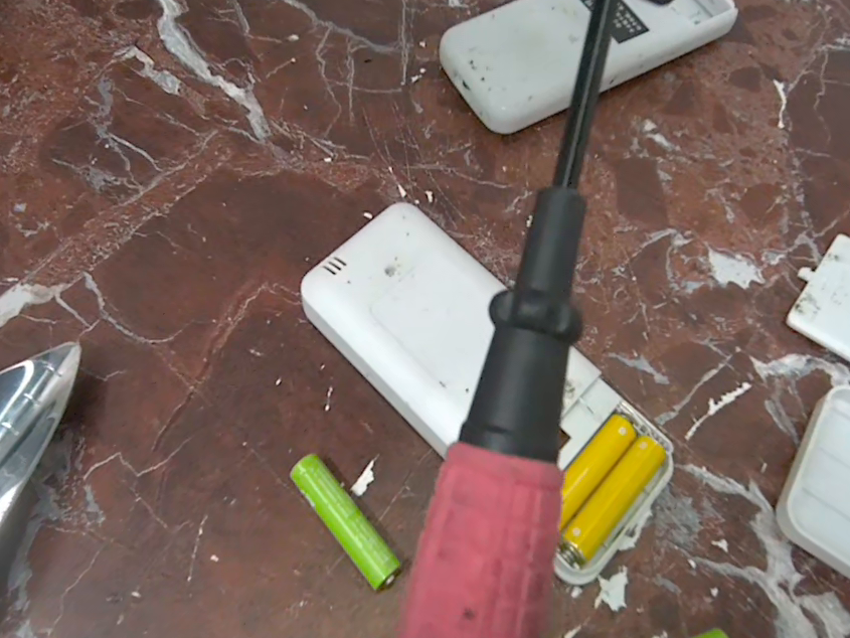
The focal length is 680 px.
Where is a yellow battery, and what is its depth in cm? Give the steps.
Position in the image: (616, 495)
Endpoints: (569, 557), (657, 441)
Size in pixels = √((657 − 569)² + (557 − 441)²) = 146 px
Physical size ≈ 4.4 cm
Depth = focal length × physical size / size in pixels = 680 × 4.4 / 146 = 20.5 cm
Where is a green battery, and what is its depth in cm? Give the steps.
Position in the image: (374, 559)
Endpoints: (300, 461), (392, 582)
Size in pixels = √((392 − 300)² + (582 − 461)²) = 152 px
Physical size ≈ 4.4 cm
Depth = focal length × physical size / size in pixels = 680 × 4.4 / 152 = 19.7 cm
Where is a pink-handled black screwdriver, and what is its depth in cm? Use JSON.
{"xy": [481, 567], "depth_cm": 9.5}
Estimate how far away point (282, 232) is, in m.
0.26
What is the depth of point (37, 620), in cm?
19.6
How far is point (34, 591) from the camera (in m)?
0.20
